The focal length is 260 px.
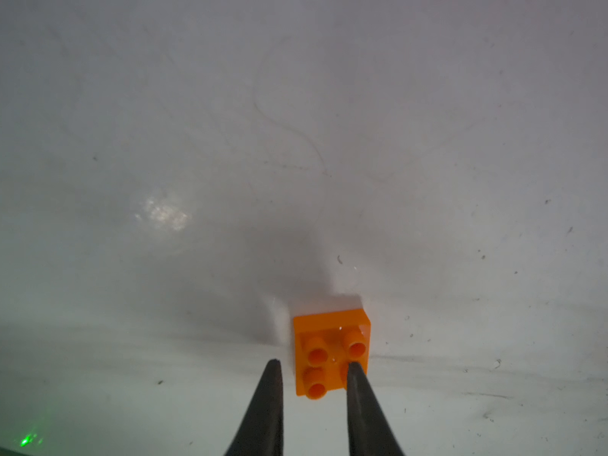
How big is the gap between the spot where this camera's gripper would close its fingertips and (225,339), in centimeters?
3.9

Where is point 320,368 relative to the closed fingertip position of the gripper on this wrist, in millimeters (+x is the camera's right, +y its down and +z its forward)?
(1, 2, 8)

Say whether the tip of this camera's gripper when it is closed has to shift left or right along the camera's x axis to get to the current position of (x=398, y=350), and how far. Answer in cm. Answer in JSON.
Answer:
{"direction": "right", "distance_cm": 4.0}

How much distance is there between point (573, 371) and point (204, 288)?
225mm

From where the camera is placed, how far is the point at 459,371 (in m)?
0.134

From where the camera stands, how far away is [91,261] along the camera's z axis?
8.5 cm

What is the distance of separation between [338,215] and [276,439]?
0.235ft

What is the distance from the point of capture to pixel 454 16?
3.06 inches

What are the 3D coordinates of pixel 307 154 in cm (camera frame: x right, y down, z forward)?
(0.2, -2.3, 8.5)

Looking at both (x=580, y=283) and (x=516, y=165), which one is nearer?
(x=516, y=165)

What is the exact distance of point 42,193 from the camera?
0.253ft

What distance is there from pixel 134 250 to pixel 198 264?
0.065 feet

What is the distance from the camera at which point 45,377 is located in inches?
3.77

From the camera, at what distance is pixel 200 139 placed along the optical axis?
79mm

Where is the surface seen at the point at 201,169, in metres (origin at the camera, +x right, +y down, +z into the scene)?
(-0.031, -0.017, 0.081)

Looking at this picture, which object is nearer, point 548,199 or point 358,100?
point 358,100

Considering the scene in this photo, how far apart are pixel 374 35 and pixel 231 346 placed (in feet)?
0.377

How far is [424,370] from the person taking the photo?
12.9 centimetres

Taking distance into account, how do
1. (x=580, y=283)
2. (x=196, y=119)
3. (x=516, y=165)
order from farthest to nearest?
(x=580, y=283), (x=516, y=165), (x=196, y=119)

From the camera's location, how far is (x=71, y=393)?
0.327 feet

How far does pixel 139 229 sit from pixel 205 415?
8.2cm

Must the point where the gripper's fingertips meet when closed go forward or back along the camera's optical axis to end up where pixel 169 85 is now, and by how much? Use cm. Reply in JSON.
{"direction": "back", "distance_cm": 2.2}

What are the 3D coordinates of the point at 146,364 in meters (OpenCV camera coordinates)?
(-0.060, 0.049, 0.101)

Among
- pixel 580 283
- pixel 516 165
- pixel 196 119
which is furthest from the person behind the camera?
pixel 580 283

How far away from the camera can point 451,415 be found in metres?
0.145

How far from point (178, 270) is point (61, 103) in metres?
0.053

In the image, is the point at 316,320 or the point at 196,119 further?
the point at 316,320
